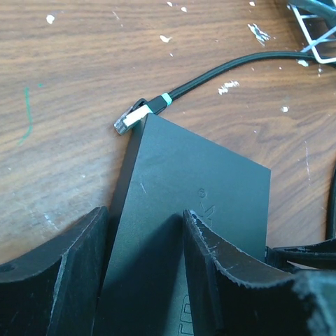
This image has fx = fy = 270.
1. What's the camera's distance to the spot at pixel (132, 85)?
7.4in.
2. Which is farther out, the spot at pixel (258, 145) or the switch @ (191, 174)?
The spot at pixel (258, 145).
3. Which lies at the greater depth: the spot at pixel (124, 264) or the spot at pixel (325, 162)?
The spot at pixel (325, 162).
